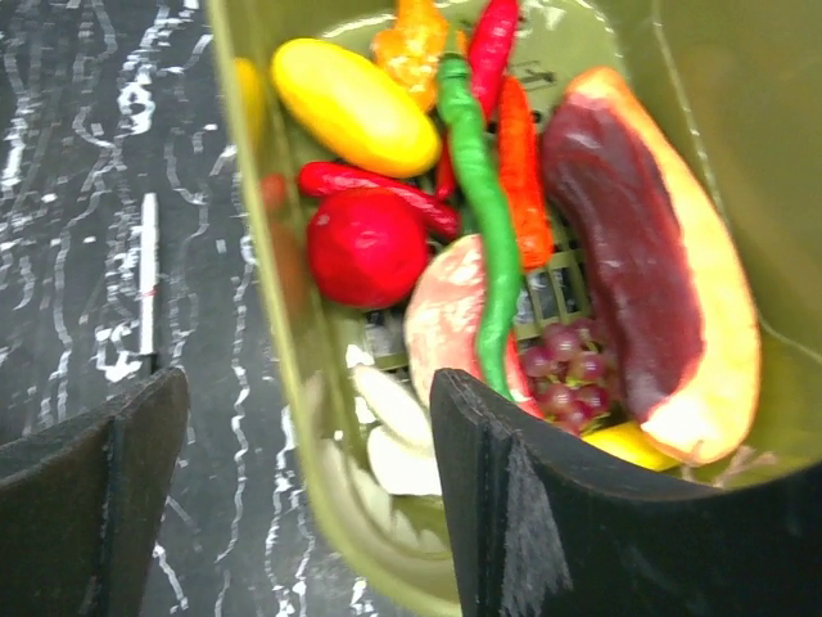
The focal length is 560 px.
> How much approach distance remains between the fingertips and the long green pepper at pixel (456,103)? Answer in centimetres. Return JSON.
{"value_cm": 24.0}
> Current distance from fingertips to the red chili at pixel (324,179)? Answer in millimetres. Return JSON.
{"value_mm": 236}
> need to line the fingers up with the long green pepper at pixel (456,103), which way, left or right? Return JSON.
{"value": "right"}
